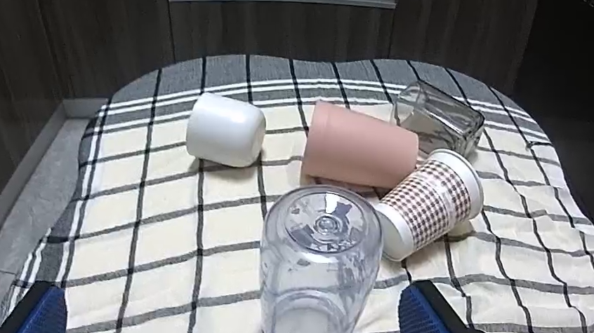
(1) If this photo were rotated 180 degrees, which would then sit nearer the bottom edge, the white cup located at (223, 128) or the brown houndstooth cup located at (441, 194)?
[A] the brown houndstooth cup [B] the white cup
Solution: [B] the white cup
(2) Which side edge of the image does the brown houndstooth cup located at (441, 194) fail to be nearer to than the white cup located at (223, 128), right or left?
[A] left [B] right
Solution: [A] left
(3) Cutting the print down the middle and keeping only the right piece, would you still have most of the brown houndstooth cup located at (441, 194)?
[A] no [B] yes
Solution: [B] yes
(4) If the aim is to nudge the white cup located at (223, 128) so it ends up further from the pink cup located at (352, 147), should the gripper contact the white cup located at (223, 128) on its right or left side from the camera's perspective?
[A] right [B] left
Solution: [A] right
